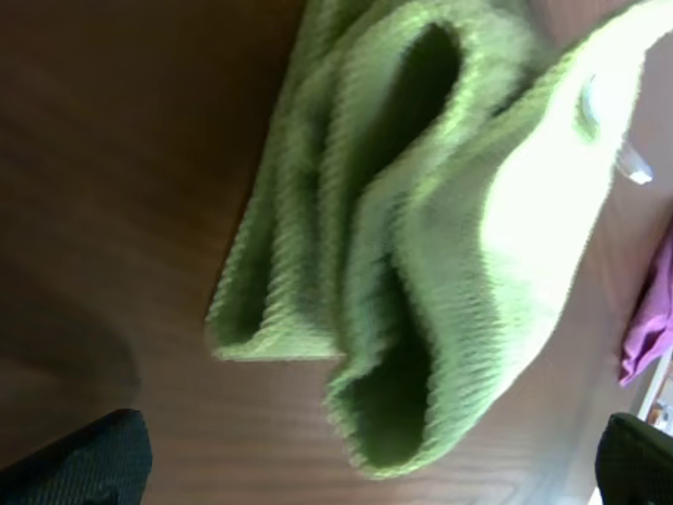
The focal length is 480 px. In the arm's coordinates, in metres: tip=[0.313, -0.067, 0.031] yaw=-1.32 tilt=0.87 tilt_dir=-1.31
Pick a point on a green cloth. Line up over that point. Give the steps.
Green cloth: pixel (434, 176)
Spot straight below the gripper: (363, 436)
Offset right in the image ≈ 0.018 m
Offset up in the image ≈ 0.049 m
Image right, in the arm's axes = (cos(yaw), sin(yaw)) = (cos(-1.32), sin(-1.32)) = (0.248, -0.969)
Image up, in the arm's axes = (-sin(yaw), cos(yaw)) = (0.969, 0.248)
Move = offset right · image right + offset up · image up = 0.018 · (0.248, -0.969) + 0.049 · (0.969, 0.248) = (0.052, -0.005) m
Target = tip + move = (0.313, -0.067) + (0.052, -0.005) = (0.365, -0.072) m
Distance to move = √(0.052² + (-0.005)²) = 0.052 m
Lined up before the move (within 0.02 m)? 0.052 ≥ 0.02, so no
